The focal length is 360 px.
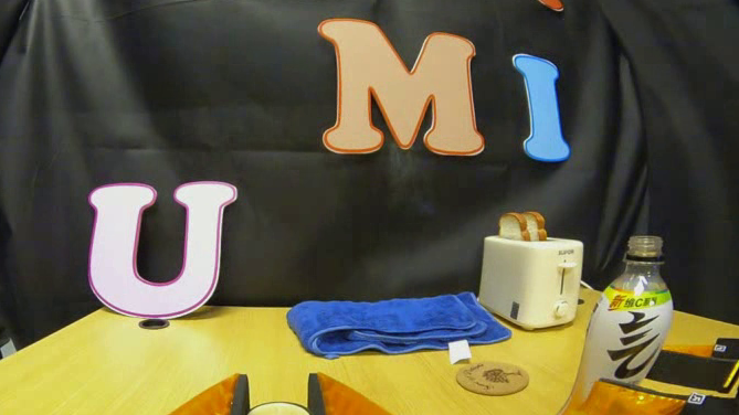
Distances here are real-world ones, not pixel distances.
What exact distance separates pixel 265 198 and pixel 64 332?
44.7cm

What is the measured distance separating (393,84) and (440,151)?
168 millimetres

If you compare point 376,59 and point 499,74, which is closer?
point 376,59

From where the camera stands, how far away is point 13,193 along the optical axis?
0.39 metres

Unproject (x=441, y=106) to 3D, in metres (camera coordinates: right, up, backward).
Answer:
(0.149, 0.221, -0.665)

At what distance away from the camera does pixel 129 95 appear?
553 mm

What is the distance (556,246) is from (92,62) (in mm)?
938

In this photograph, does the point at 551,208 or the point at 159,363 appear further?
the point at 551,208

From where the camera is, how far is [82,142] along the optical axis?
517mm

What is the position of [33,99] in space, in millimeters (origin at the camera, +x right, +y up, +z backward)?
(-620, 258, -420)

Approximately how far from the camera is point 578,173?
72.0 cm

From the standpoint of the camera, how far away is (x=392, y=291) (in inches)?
27.45

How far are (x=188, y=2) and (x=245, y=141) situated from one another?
1.264 feet

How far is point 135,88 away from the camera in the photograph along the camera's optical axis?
1.823 feet

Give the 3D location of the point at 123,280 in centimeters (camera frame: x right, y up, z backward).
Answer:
(-43.6, -15.2, -51.0)

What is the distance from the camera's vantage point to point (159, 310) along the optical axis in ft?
1.67

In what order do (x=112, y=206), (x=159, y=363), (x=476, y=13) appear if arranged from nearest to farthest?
1. (x=159, y=363)
2. (x=112, y=206)
3. (x=476, y=13)

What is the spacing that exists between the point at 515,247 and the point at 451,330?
0.19 metres

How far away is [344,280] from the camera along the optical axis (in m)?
0.68

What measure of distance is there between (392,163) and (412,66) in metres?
0.23

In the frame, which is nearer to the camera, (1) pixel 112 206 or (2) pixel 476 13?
(1) pixel 112 206

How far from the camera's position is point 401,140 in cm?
65.2

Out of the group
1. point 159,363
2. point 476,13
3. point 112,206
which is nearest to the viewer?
point 159,363
